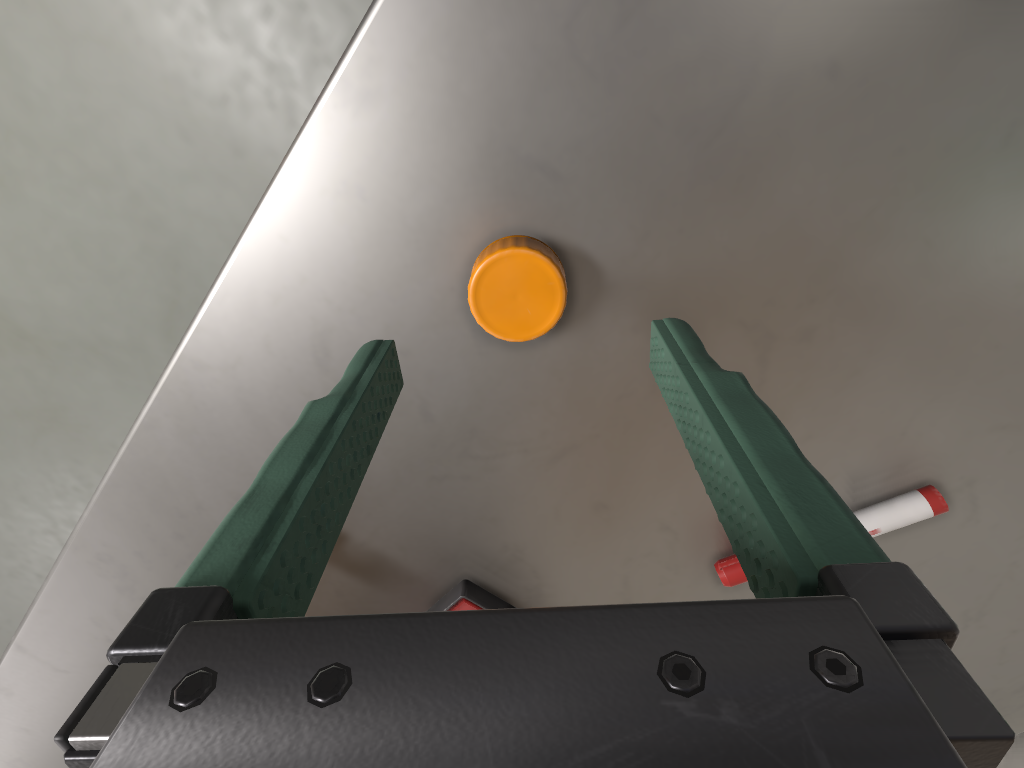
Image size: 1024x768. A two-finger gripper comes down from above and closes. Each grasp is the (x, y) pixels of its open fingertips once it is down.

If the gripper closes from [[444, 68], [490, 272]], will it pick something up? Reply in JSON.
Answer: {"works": false, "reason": "finger_hits_object"}

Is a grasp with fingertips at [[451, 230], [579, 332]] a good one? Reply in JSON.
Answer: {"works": true}

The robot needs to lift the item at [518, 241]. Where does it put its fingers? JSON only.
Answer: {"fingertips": [[449, 280], [586, 286]]}

